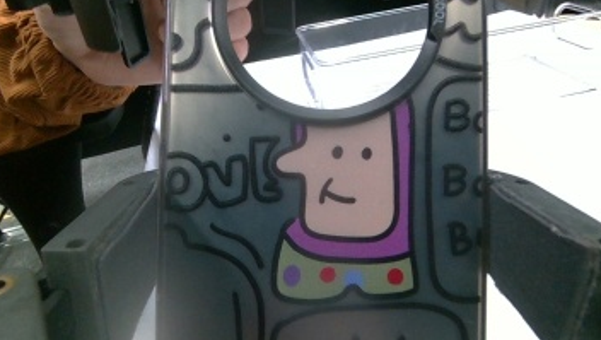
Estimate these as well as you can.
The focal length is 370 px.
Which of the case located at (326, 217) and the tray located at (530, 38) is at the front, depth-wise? The case.
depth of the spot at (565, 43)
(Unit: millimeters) Looks like 303 mm.
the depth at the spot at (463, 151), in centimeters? I'd say 8.0 cm.
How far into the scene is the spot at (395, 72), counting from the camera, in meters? Estimated at 0.289 m.
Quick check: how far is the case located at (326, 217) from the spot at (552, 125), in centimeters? About 29.7 cm.
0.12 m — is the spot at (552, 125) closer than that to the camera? no
